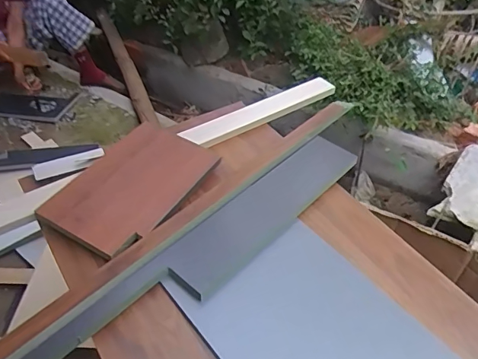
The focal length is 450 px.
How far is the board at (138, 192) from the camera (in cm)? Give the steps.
Endpoints: (72, 238), (187, 140)
True size ≈ 24.5 cm
Size in pixels = √((187 - 72)² + (238 - 140)²) = 151 px
Depth = focal length × true size / size in pixels = 450 × 24.5 / 151 = 73.0 cm
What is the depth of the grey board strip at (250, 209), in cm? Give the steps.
Endpoints: (177, 283), (335, 145)
True size ≈ 33.4 cm
Size in pixels = √((335 - 177)² + (283 - 145)²) = 210 px
Depth = focal length × true size / size in pixels = 450 × 33.4 / 210 = 71.6 cm
